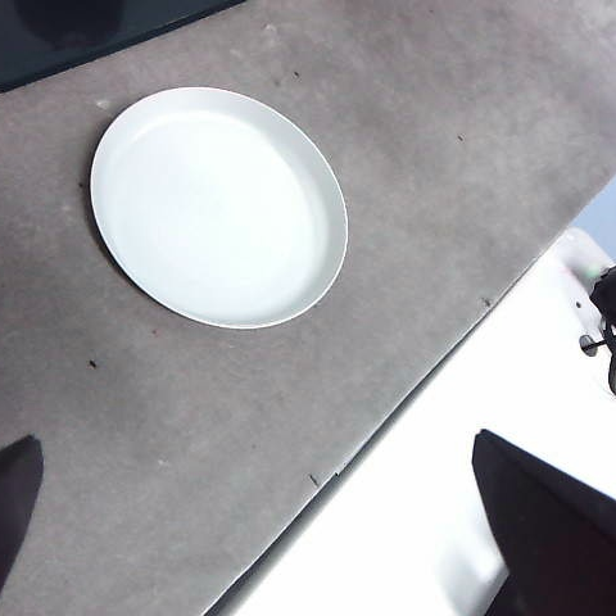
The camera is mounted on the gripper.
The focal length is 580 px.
Identify whether the white-looking plate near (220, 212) is left or right of the gripper in the image.

Left

how far forward along the tool axis is the white-looking plate relative to the finger tips

31.5 centimeters

